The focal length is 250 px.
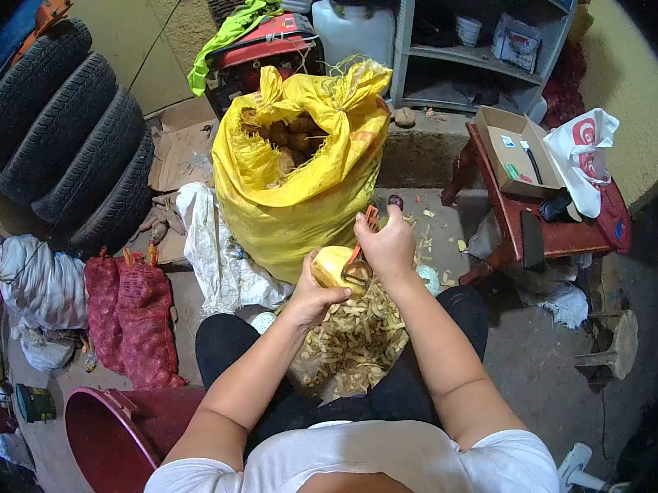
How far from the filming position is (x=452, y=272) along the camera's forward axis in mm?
890

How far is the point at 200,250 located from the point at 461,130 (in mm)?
938

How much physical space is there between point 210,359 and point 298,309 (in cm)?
21.4

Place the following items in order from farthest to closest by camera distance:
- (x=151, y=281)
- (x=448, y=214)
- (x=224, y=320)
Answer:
(x=448, y=214)
(x=151, y=281)
(x=224, y=320)

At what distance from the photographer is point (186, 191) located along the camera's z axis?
0.717 metres

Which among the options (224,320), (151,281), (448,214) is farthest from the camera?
(448,214)

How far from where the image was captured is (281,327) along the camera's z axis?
0.343 metres

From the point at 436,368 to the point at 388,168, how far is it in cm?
79.0

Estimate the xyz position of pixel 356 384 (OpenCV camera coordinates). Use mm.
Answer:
(98, 462, 757)

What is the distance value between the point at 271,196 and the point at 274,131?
29.8 cm

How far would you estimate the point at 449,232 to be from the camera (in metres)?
0.951

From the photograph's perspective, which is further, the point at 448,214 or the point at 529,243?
the point at 448,214

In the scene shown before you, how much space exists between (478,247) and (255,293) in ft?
2.758

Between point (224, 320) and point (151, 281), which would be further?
point (151, 281)

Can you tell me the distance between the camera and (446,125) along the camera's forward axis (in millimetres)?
736

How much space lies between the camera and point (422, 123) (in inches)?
29.24

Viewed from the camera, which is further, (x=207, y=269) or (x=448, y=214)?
(x=448, y=214)

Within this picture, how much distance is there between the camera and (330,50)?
58.8 centimetres

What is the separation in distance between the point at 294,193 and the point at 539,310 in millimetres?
1085

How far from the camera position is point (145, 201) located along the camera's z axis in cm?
88.4

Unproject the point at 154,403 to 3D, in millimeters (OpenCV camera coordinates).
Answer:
(-394, 360, 389)

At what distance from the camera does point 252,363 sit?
31.5 cm

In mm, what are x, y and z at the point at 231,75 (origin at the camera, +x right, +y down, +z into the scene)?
(-310, -559, 639)
